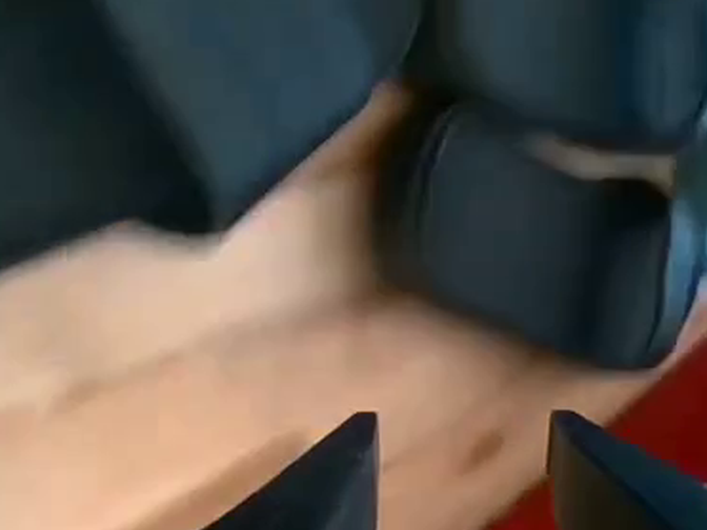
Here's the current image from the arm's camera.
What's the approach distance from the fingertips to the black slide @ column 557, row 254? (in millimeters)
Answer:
The black slide @ column 557, row 254 is 201 millimeters ahead.
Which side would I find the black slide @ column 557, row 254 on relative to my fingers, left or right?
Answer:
Should be right.
